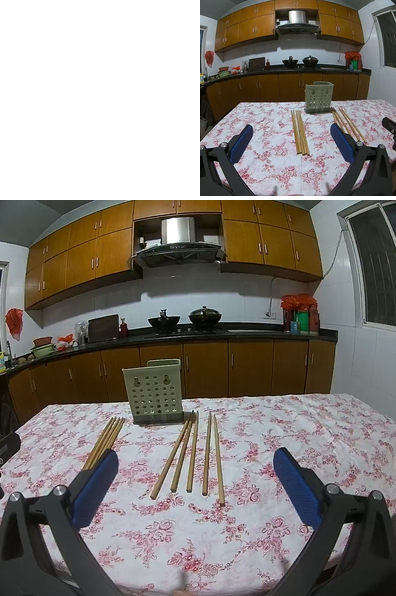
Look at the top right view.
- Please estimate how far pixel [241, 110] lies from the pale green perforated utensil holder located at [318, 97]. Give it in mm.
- 436 millimeters
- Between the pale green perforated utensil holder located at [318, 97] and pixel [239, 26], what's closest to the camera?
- the pale green perforated utensil holder located at [318, 97]
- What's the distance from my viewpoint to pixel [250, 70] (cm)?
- 194.4 centimeters
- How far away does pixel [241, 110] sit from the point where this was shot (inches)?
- 18.6 inches
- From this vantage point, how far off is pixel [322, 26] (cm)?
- 142.6 centimeters
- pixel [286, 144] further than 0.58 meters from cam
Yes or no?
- no
